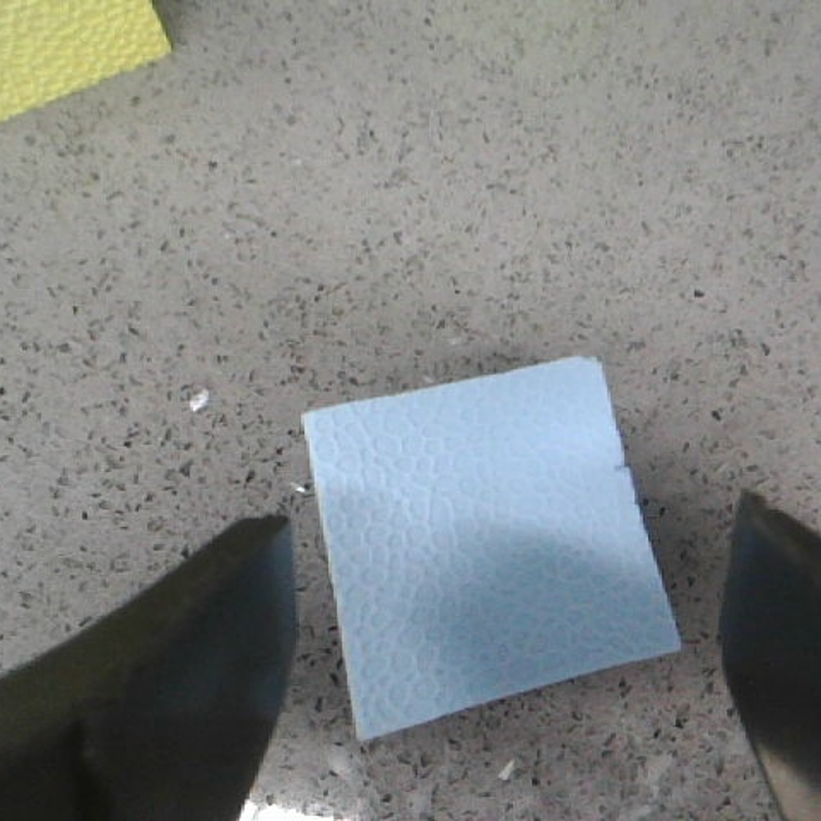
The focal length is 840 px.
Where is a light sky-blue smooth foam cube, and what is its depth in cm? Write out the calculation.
Pixel: (493, 560)
Opposite edges: (433, 387), (520, 691)
Span in the image = sqrt((520 - 433)**2 + (691 - 387)**2) = 316 px
Actual span ~ 5.8 cm
Distance = focal length * actual span / span in the image = 840 * 5.8 / 316 = 15.4 cm
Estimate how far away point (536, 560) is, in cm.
15.5
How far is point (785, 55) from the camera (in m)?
0.269
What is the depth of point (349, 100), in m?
0.248
